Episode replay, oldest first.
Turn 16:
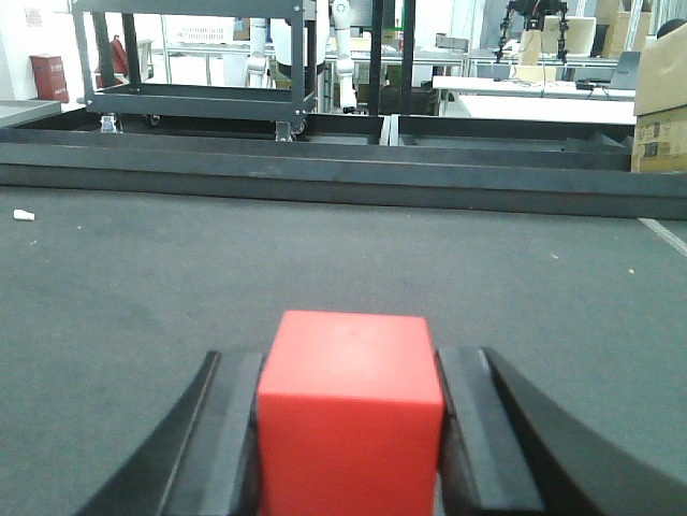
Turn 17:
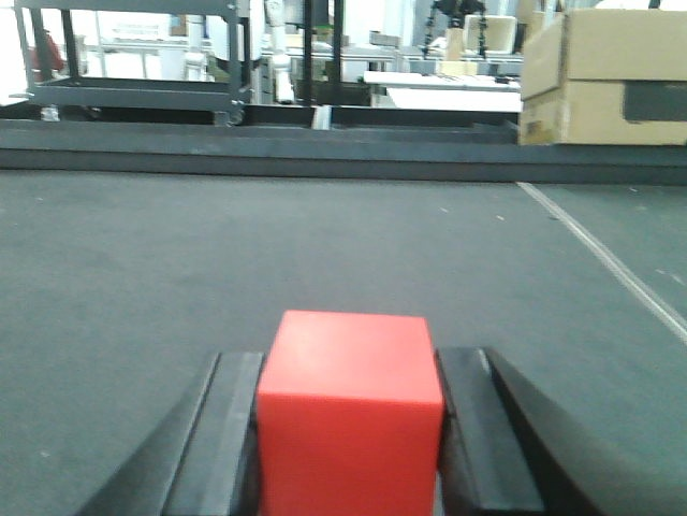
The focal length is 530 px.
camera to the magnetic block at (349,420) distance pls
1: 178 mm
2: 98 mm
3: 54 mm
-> 2
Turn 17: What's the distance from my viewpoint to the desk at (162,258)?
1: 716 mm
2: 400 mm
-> 1
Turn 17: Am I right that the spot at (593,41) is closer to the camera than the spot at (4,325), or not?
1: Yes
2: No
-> 2
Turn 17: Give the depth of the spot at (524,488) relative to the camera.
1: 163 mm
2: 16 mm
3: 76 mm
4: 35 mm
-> 3
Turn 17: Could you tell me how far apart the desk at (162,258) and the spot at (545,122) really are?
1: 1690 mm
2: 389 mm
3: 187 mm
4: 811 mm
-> 4
